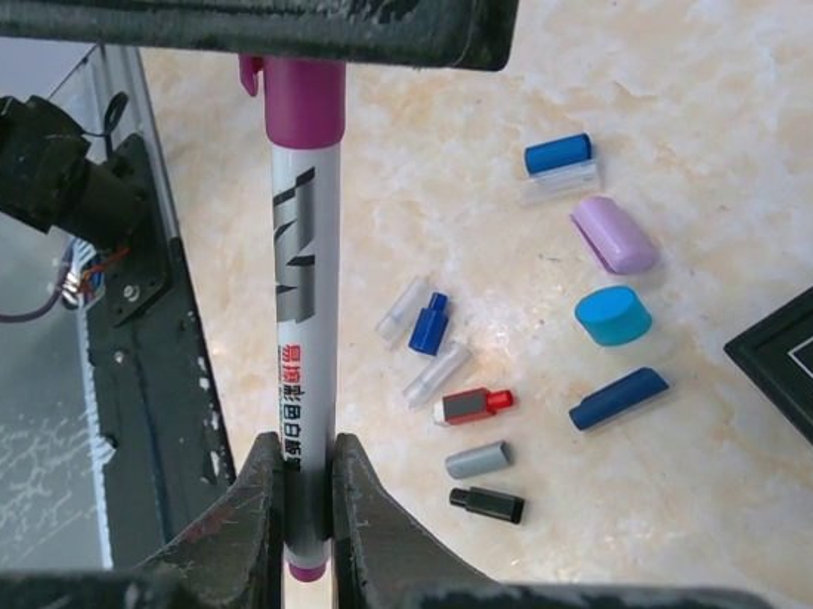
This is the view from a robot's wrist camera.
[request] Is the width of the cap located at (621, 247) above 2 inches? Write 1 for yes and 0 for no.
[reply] 0
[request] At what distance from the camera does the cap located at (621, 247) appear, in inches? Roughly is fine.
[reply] Depth: 11 inches.
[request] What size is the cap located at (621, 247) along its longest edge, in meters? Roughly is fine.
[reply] Roughly 0.04 meters at its longest.
